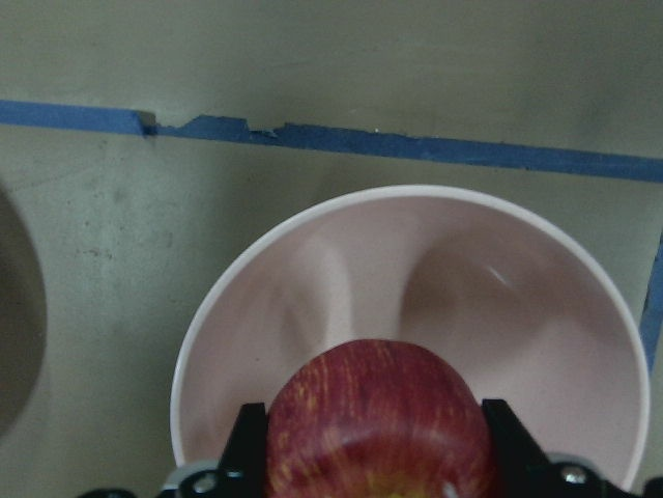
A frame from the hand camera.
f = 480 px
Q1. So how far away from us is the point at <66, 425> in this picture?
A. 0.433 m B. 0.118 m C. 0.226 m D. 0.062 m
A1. C

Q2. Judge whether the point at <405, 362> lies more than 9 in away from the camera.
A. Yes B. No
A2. B

